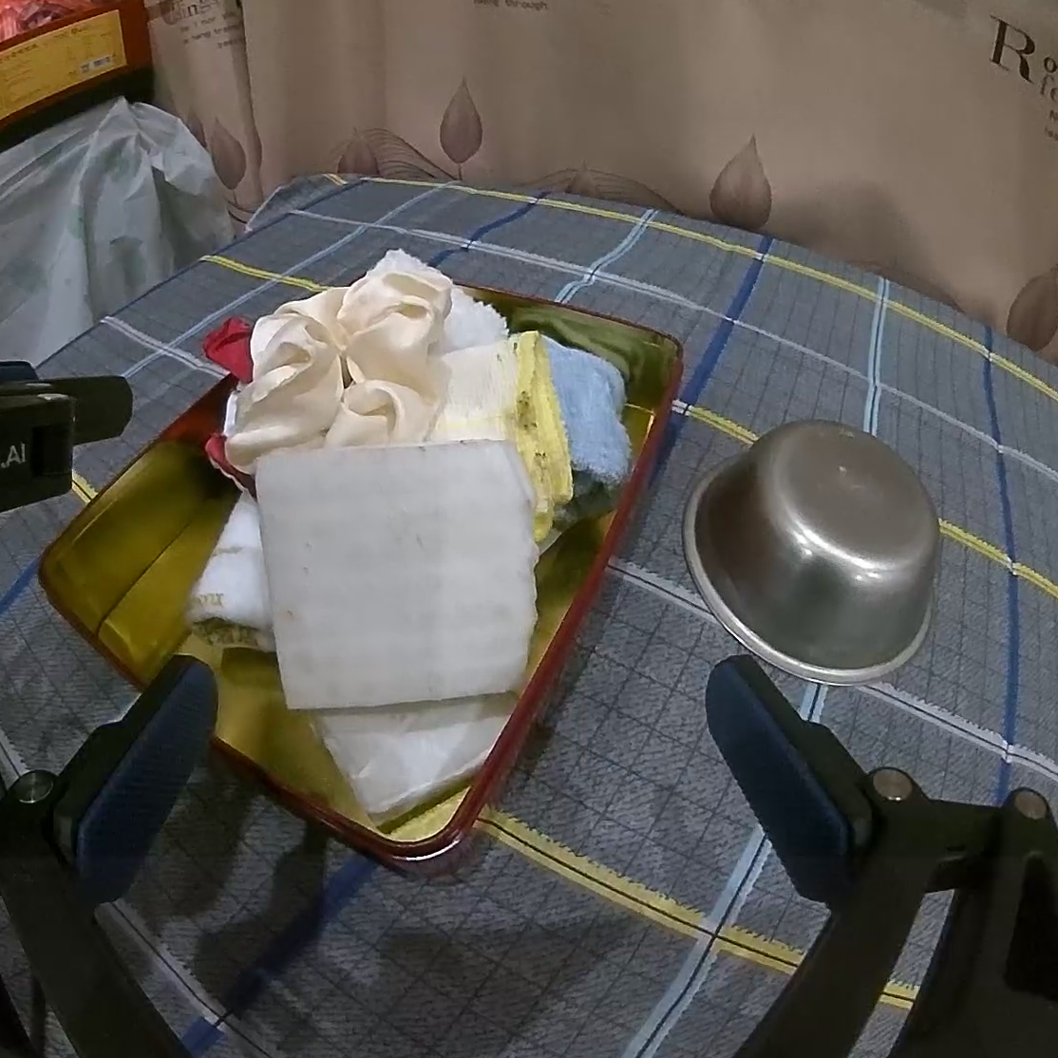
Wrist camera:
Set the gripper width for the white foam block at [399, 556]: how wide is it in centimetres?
About 7.1 cm across.
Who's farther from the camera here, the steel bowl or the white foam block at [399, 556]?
I think the steel bowl.
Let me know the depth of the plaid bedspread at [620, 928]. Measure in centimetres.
13.3 cm or so.
